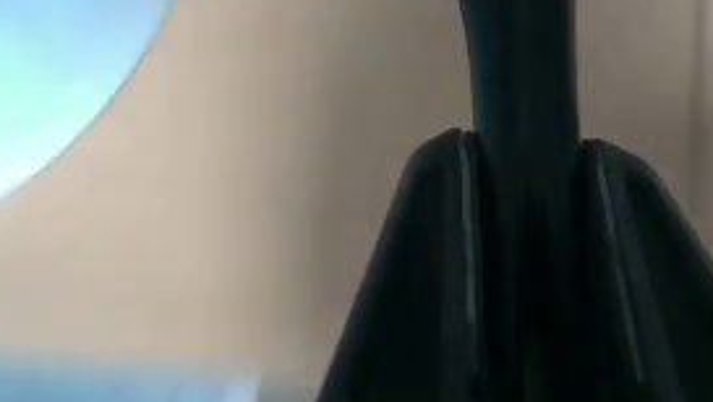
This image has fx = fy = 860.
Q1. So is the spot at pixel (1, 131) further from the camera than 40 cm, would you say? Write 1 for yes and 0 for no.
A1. 0

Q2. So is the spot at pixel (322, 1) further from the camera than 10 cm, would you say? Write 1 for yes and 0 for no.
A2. 1

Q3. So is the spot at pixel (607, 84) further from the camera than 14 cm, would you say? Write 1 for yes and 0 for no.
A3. 1

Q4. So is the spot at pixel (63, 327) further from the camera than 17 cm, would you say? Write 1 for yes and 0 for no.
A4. 1

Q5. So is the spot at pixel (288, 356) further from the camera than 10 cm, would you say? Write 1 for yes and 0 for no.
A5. 1

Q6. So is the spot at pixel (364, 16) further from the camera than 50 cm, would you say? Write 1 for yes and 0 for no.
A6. 0

